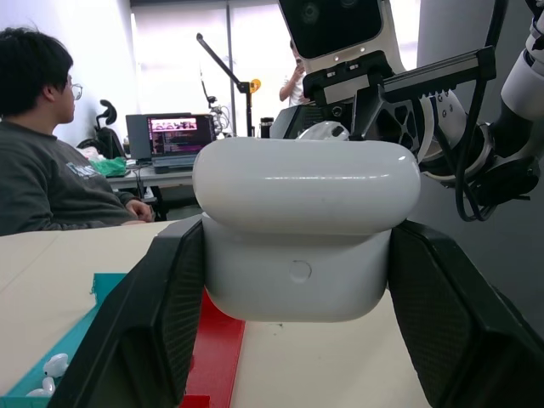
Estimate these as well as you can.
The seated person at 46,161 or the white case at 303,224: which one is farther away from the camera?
seated person
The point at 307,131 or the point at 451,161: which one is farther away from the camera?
point at 451,161
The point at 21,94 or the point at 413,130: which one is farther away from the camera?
point at 21,94
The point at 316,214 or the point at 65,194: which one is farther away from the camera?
point at 65,194
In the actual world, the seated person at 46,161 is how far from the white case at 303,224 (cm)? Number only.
101.5
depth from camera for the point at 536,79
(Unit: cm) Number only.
26.8
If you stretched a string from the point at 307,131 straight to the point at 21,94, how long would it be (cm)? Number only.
103.3
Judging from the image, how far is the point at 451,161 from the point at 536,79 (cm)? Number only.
11.0
